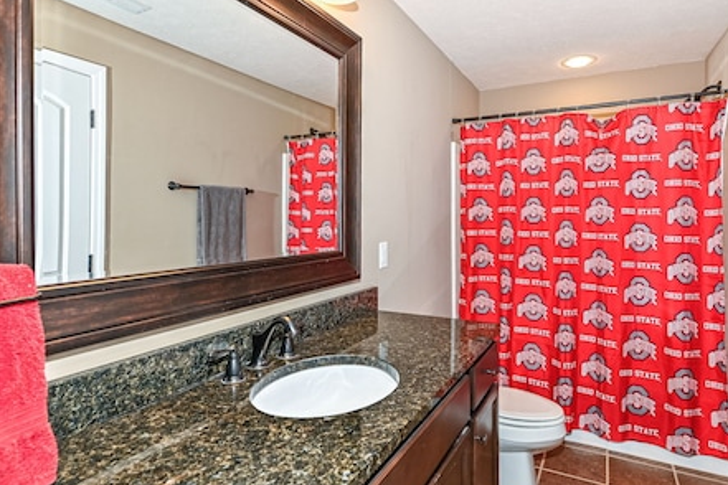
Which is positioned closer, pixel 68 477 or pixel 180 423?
pixel 68 477

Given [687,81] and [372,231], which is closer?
[372,231]

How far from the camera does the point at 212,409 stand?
96 centimetres

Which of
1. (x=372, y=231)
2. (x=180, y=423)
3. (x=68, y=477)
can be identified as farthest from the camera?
(x=372, y=231)

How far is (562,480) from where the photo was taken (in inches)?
85.9

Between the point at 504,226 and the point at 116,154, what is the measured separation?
2.14 metres

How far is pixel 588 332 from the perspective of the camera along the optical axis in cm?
239

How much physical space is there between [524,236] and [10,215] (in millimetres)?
2329

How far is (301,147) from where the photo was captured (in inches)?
58.1

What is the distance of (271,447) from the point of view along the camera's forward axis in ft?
2.62

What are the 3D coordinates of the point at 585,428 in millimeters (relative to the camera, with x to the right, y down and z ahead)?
(1232, 1024, 2444)

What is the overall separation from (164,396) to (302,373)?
1.15 feet

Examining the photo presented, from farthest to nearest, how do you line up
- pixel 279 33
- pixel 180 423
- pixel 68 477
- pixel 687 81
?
pixel 687 81 > pixel 279 33 > pixel 180 423 > pixel 68 477

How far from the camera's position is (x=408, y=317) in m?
1.72

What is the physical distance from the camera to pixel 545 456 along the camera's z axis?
2.41 m

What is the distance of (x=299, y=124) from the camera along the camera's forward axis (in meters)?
1.47

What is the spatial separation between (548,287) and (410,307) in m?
0.87

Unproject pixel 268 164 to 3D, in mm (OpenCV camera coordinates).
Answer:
(-294, -246, 1355)

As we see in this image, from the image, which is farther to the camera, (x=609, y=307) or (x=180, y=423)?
(x=609, y=307)

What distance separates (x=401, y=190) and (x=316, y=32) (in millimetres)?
850

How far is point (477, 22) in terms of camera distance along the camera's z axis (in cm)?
209

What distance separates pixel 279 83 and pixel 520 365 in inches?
82.3

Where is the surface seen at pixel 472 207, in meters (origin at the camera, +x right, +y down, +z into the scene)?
(0.67, -0.22, 2.66)
